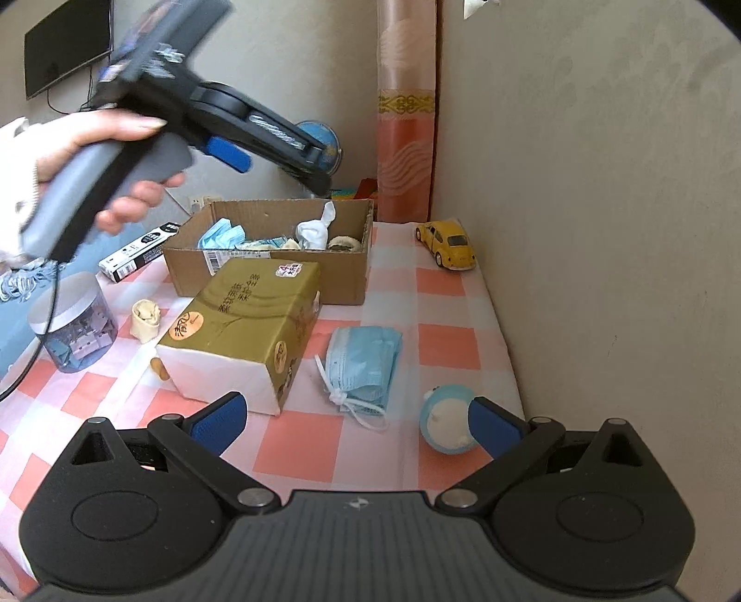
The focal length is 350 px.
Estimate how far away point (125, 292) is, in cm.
39.5
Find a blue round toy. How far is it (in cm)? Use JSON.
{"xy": [443, 419], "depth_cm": 20.0}
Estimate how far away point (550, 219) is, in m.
0.23
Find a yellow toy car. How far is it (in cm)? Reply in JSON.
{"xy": [446, 239], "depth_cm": 41.2}
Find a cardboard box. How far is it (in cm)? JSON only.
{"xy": [191, 266], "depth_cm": 34.4}
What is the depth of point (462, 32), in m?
0.43
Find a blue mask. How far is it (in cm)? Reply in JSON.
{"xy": [356, 371], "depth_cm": 24.3}
